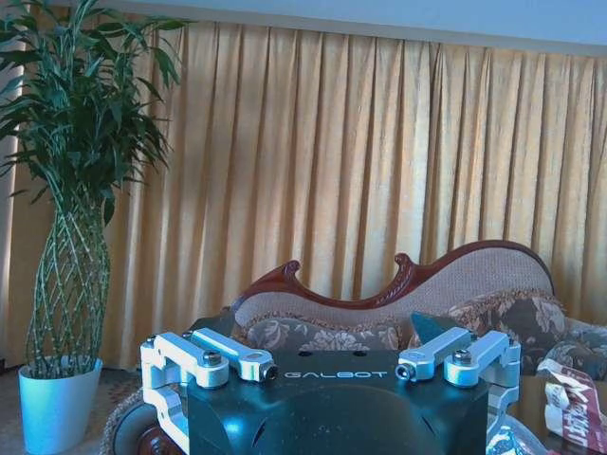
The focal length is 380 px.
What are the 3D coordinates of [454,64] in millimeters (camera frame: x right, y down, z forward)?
(995, -1118, 2472)

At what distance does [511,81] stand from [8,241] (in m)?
3.439

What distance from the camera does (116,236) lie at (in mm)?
2396

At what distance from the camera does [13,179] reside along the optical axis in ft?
7.659

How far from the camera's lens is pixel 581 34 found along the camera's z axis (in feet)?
7.007

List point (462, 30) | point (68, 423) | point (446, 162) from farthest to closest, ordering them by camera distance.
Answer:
1. point (446, 162)
2. point (462, 30)
3. point (68, 423)

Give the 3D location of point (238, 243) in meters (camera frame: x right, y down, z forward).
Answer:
(-0.435, 0.069, 2.443)

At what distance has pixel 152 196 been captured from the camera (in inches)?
94.77

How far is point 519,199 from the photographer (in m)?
2.503

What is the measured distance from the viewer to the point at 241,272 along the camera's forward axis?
2.444 metres

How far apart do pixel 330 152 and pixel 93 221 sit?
142.9cm

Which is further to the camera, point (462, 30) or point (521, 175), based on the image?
point (521, 175)

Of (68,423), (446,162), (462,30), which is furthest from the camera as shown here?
(446,162)

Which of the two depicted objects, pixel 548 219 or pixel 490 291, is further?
pixel 548 219

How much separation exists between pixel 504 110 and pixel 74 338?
2871 mm

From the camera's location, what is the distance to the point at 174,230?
7.928 feet

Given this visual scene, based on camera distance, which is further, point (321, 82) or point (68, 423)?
point (321, 82)

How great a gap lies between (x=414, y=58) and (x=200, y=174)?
1.589m

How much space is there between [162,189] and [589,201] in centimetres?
285.0

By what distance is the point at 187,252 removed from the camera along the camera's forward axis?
2431 millimetres

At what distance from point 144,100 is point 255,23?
2.818ft

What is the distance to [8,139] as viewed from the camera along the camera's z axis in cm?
227.8

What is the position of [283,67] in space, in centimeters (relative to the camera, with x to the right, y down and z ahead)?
(-14.4, -107.2, 242.0)
